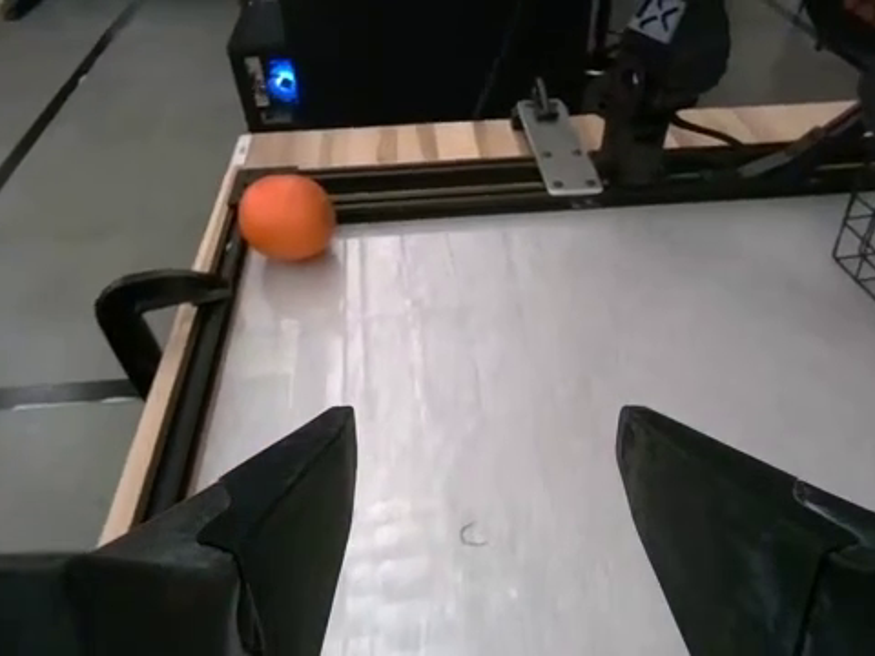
claw tip to the black clamp at 143,299 distance: 0.41 m
